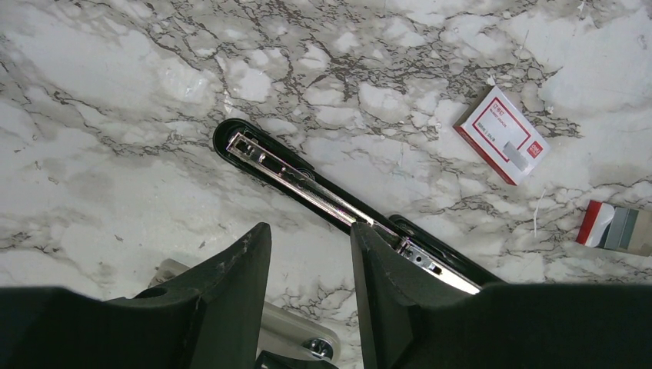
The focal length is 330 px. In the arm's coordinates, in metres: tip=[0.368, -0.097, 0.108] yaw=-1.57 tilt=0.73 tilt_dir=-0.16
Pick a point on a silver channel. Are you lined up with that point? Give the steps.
Silver channel: pixel (302, 184)
Where the gripper would land if lowered vertically: (301, 202)
Offset right in the picture: about 0.001 m
Offset up in the picture: about 0.011 m
Picture right, in the arm's axes = (cos(yaw), sin(yaw)) = (cos(-1.57), sin(-1.57)) = (0.001, -1.000)
Picture up, in the arm's axes = (-sin(yaw), cos(yaw)) = (1.000, 0.001)
Move = offset right * picture right + offset up * picture up = 0.001 * (0.001, -1.000) + 0.011 * (1.000, 0.001) = (0.011, -0.001) m
Goal = tip + move = (0.368, -0.097) + (0.011, -0.001) = (0.379, -0.098) m
Length of the move = sqrt(0.011^2 + (-0.001)^2) = 0.011 m
Lined up (within 0.02 m)? 0.011 < 0.02, so yes
